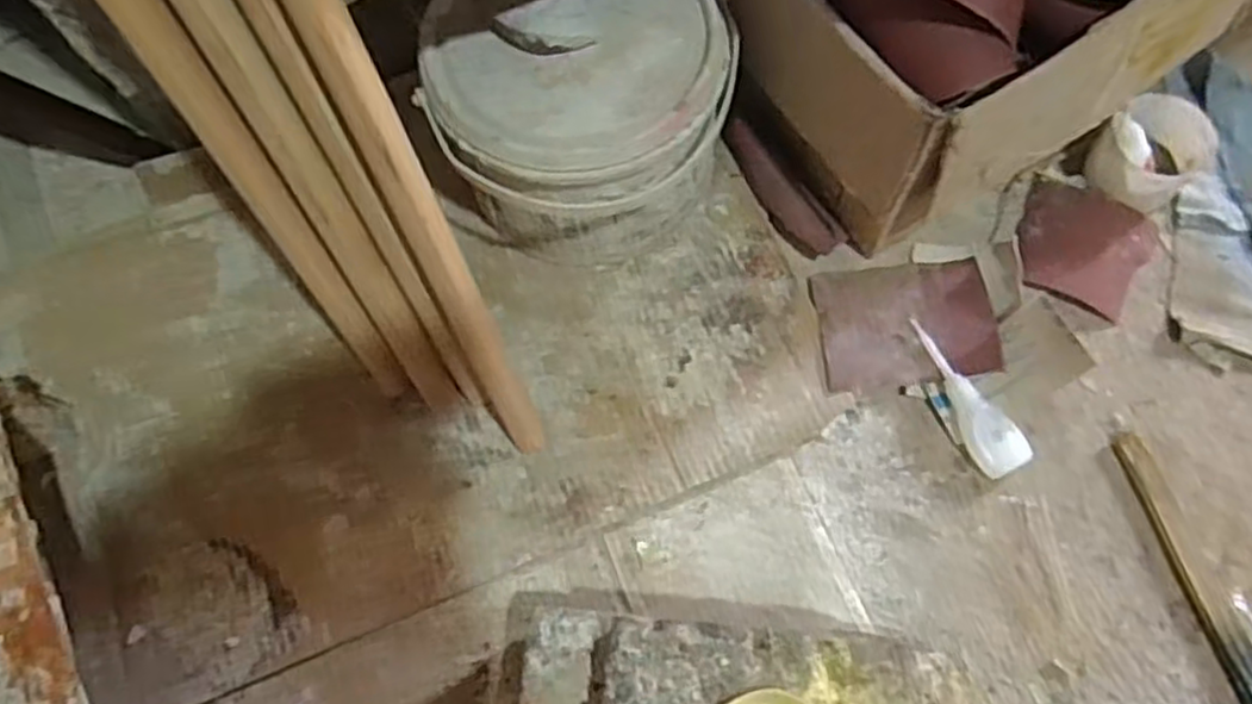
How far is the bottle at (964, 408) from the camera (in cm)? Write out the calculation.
Endpoints: (909, 320), (1031, 461)
True size ≈ 11.9 cm
Size in pixels = √((1031 - 909)² + (461 - 320)²) = 186 px
Focal length ≈ 830 px
Depth = focal length · true size / size in pixels = 830 · 11.9 / 186 = 53.1 cm
